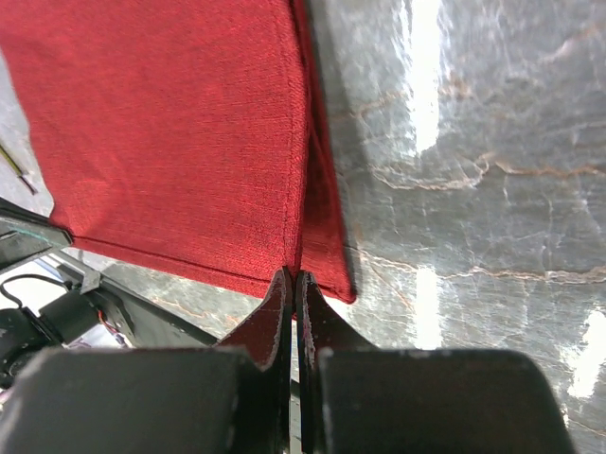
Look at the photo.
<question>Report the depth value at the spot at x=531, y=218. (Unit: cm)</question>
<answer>11.7 centimeters</answer>
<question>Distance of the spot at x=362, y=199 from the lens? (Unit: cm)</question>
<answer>15.5 centimeters</answer>
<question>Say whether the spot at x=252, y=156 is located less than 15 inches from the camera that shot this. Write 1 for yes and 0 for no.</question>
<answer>1</answer>
